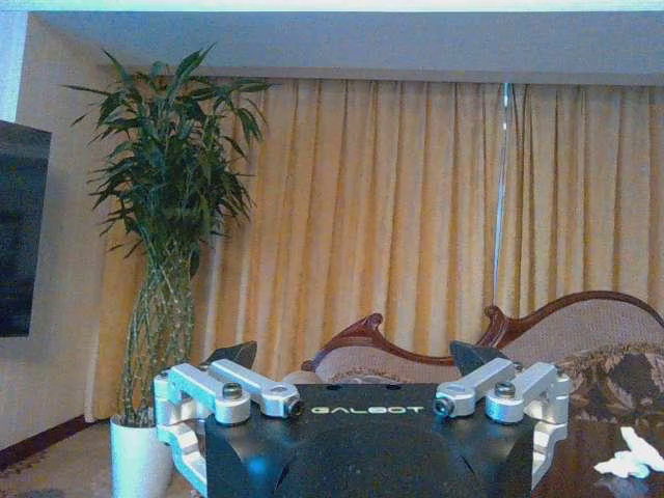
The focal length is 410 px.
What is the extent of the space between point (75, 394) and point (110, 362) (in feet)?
0.83

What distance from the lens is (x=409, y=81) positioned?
101.12 inches

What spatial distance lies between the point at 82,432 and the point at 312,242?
182.2 centimetres

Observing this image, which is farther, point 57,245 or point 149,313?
point 57,245

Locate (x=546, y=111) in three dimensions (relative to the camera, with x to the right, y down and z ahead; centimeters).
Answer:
(130.9, -88.4, 250.1)

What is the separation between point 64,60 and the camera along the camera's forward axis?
222.7 centimetres

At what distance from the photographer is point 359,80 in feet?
8.53

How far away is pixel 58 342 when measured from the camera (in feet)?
7.57

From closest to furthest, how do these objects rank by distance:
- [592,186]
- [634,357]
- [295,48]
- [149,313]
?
[634,357] → [149,313] → [295,48] → [592,186]

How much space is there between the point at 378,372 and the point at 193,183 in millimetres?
1198

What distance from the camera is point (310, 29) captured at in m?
1.99

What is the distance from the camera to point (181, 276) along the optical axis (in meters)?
1.97

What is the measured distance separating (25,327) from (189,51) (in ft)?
5.35

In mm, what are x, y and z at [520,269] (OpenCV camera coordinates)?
(1110, 88, 2426)

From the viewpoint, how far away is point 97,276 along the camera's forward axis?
2581 millimetres

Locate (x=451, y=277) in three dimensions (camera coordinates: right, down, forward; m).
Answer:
(0.707, 0.139, 2.453)

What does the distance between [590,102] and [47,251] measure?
10.776 ft

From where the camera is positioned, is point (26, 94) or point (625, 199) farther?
point (625, 199)

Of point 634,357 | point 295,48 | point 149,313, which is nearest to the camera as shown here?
point 634,357

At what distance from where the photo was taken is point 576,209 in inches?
95.81

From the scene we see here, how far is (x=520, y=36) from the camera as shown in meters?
1.96

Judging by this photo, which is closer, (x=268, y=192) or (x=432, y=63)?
(x=432, y=63)

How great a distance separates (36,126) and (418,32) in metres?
1.98
